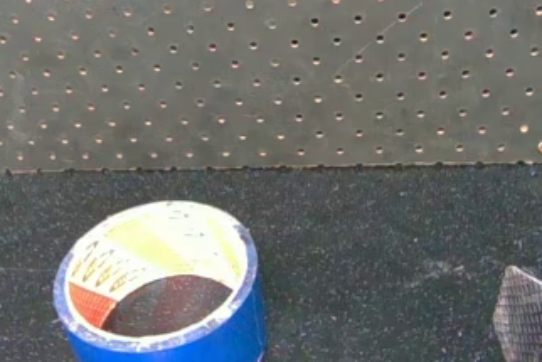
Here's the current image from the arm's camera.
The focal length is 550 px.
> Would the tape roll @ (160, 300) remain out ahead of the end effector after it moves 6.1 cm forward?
Yes.
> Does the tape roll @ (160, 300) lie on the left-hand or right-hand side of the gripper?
Left!
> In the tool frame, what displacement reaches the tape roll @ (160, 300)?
Left: 4.7 cm, then down: 15.3 cm, then forward: 13.5 cm.
